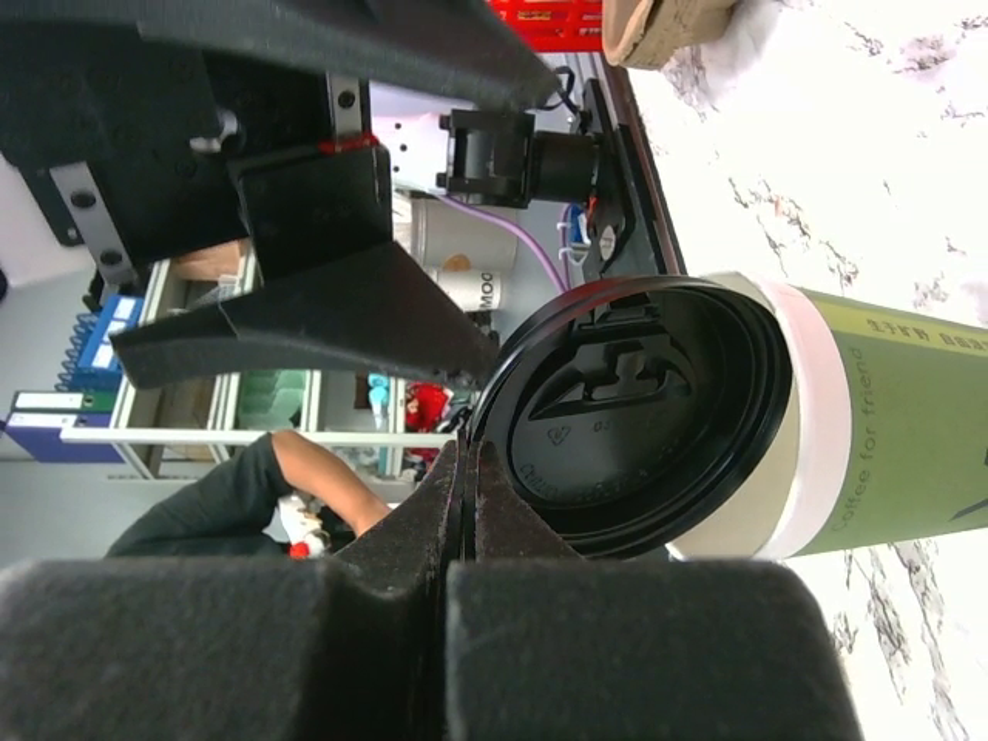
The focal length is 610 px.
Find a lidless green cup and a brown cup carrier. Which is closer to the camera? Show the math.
Lidless green cup: pixel (876, 459), depth: about 15.1 cm
Brown cup carrier: pixel (642, 30), depth: about 33.6 cm
Depths: 15.1 < 33.6
Answer: lidless green cup
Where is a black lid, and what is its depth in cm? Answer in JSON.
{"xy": [633, 405], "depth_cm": 16.8}
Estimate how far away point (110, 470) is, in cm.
226.0
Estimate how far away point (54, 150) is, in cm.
14.8
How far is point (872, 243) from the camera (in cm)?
25.5
